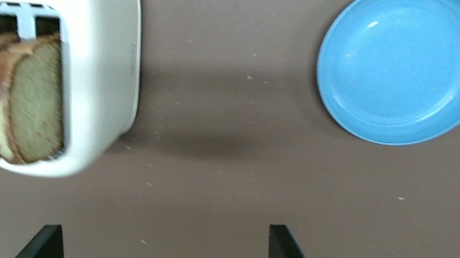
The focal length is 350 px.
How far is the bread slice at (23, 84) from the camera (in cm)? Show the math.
Real size: about 10.1 cm
Edges: (22, 42), (26, 163)
Apparent size = sqrt((26 - 22)^2 + (163 - 42)^2) = 121 px
Distance from the camera = focal length * real size / apparent size = 350 * 10.1 / 121 = 29.2 cm
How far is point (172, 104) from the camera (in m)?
0.48
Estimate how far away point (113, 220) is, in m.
0.54
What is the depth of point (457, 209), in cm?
47.3
